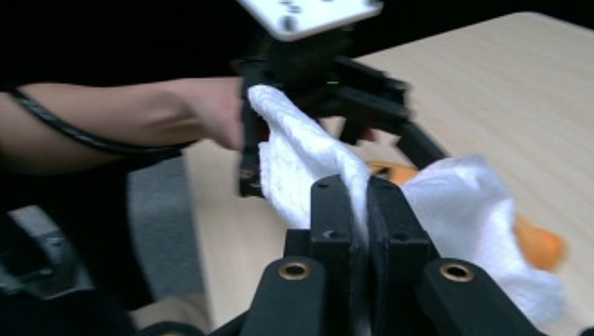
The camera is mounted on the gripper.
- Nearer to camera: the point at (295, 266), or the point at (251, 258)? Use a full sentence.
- The point at (295, 266) and the point at (251, 258) differ in depth, and the closer of them is the point at (295, 266).
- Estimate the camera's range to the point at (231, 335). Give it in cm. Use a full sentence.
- Seen from the camera, the point at (231, 335) lies at a depth of 6.3 centimeters.
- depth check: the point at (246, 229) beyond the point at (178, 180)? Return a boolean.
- False
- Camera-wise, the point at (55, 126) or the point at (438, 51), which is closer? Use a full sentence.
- In this photo, of the point at (55, 126) and the point at (438, 51), the one closer to the camera is the point at (55, 126).
